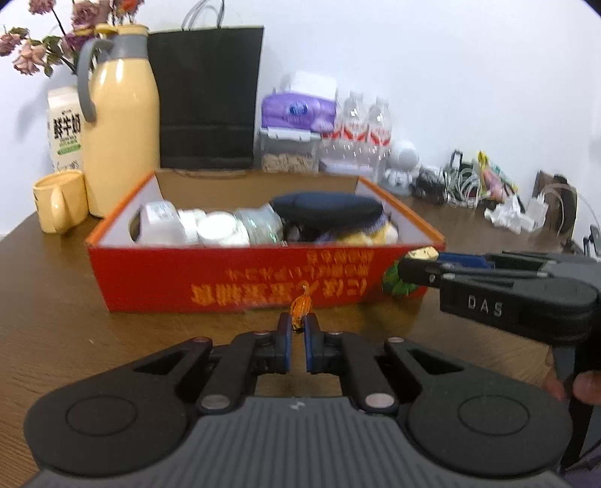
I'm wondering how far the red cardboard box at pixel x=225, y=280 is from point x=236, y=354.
140 millimetres.
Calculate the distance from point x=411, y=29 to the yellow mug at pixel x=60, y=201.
823 millimetres.
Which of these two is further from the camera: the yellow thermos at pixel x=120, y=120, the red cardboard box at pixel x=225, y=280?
The yellow thermos.
